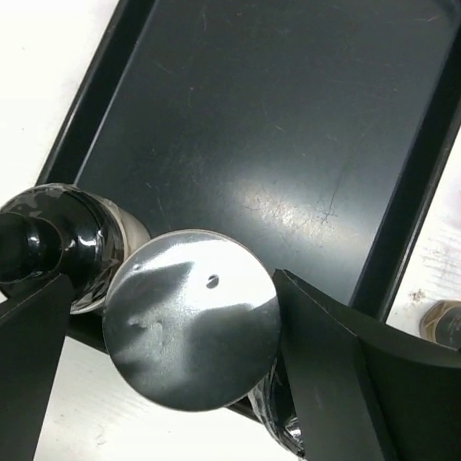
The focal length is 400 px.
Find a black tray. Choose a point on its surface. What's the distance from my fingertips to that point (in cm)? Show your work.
Where the fingertips would meet: pixel (170, 281), depth ≈ 14.9 cm
Black tray: pixel (283, 119), depth ≈ 27.9 cm
Forward = object depth - fingertip depth = 27.9 - 14.9 = 13.0 cm
Right of the fingertips ≈ 7.6 cm
Down from the fingertips ≈ -9.8 cm
Distance = √(forward² + right² + down²) = √(13.0² + 7.6² + (-9.8)²) = 18.0 cm
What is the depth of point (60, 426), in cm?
27.2
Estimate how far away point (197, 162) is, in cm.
28.0
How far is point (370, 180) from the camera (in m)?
0.272
